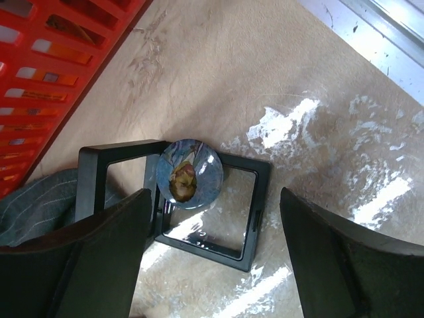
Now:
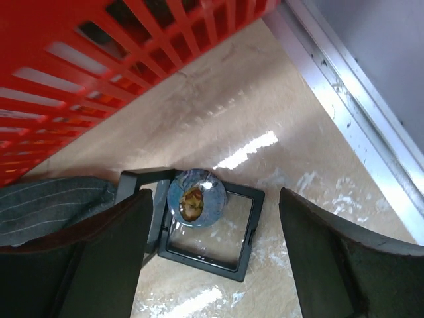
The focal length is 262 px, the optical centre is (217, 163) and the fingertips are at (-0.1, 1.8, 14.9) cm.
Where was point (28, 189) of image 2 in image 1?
[22, 195]
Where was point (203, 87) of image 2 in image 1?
[163, 38]
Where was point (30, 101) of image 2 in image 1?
out of view
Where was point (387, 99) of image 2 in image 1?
out of view
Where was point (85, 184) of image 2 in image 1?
[65, 178]
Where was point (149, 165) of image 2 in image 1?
[124, 141]
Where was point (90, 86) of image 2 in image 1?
[12, 62]
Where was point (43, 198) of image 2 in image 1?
[35, 201]
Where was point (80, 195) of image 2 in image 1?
[62, 190]
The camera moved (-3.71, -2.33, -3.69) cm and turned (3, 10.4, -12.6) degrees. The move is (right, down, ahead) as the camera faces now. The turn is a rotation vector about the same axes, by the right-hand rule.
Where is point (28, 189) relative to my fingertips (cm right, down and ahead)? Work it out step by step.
Match in image 1: (22, 195)
Lens distortion: small
Without the rotation = (22, 195) rotated by (-3, -10.4, 12.6) degrees = (-70, 159)
Shift in x = -70 − 28 = -98 px
Pixels from centre = -70 − 217 = -287 px
Depth = (focal length × move right − pixels from centre × move ahead) / shift = (262 × (-3.71) − (-287) × (-3.69)) / (-98) = (-972.02 − 1059.03) / (-98) = -2031.05 / (-98) = 20.7 cm
Right of the camera ≈ -15.2 cm
Down from the camera ≈ 2.1 cm
Offset = (right, down, depth) − fingertips = (-15.2, 2.1, 20.7) − (-0.1, 1.8, 14.9) = (-15.1, 0.3, 5.8) cm
Would closing now pinch that exact spot? no
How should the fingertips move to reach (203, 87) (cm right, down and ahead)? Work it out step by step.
Match in image 1: (163, 38)
Lens distortion: small
Without the rotation = (163, 38) rotated by (-3, -10.4, 12.6) degrees = (142, 35)
Shift in x = 142 − 203 = -61 px
Pixels from centre = 142 − 217 = -75 px
Depth = (focal length × move right − pixels from centre × move ahead) / shift = (262 × (-3.71) − (-75) × (-3.69)) / (-61) = (-972.02 − 276.75) / (-61) = -1248.77 / (-61) = 20.5 cm
Right of the camera = (x − centre x) × depth / focal length = (203 − 217) × 20.5 / 262 = -1.1 cm
Down from the camera = (y − centre y) × depth / focal length = (87 − 163) × 20.5 / 262 = -5.9 cm
Offset = (right, down, depth) − fingertips = (-1.1, -5.9, 20.5) − (-0.1, 1.8, 14.9) = (-1.0, -7.7, 5.6) cm
Would closing now pinch that exact spot? no
